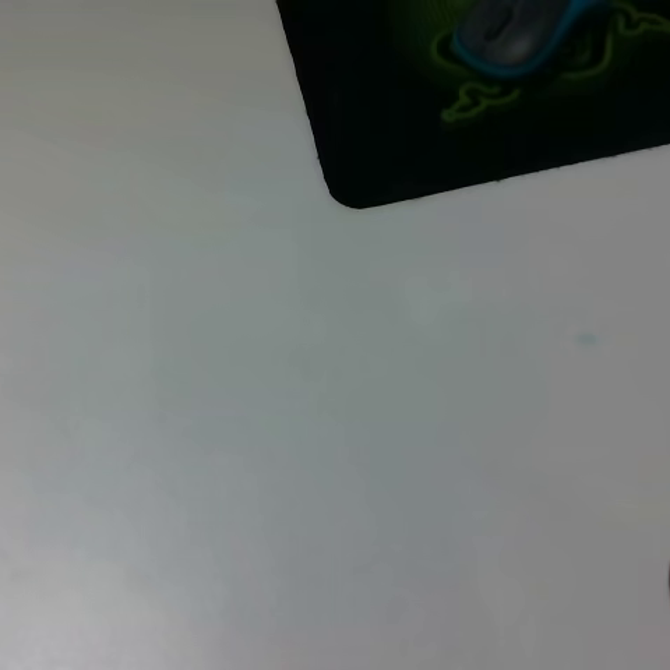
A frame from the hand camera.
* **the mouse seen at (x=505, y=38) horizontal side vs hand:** right
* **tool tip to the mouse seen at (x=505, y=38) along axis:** 0.40 metres
